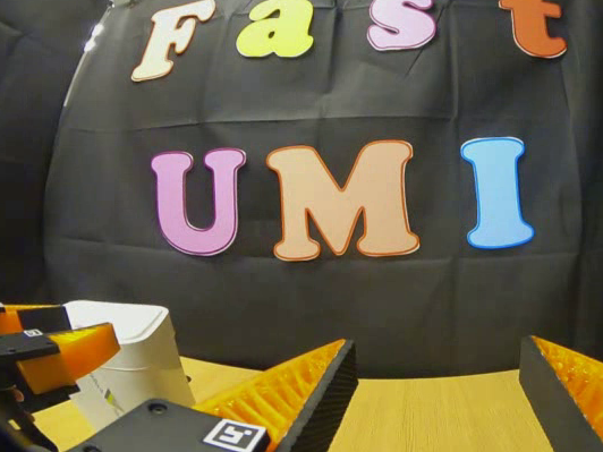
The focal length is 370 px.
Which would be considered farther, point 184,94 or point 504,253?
point 184,94

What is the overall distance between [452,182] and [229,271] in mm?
655

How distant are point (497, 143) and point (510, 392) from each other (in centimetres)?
73.5

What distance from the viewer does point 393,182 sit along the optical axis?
0.936 m

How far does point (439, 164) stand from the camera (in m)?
0.905

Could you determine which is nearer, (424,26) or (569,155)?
(569,155)

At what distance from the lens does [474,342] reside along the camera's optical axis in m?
0.867

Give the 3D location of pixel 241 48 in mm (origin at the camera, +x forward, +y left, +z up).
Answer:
(985, 216, 573)

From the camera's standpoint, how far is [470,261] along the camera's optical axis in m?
0.871

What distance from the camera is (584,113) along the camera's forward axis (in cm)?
78.0

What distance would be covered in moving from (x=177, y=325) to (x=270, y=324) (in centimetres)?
28.6

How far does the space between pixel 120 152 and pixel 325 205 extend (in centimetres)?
63.5

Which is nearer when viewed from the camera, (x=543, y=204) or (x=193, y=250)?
(x=543, y=204)

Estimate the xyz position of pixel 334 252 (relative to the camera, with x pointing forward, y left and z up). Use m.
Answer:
(0.975, -0.086, -0.076)

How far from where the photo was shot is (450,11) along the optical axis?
0.900 metres

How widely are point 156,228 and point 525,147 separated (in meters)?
1.048

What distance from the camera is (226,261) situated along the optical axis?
1008 mm

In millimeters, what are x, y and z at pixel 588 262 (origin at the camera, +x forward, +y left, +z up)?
(787, -762, -125)

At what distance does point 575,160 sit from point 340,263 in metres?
0.720

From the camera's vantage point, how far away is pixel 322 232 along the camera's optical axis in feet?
3.214

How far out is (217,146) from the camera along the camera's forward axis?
99.5 centimetres
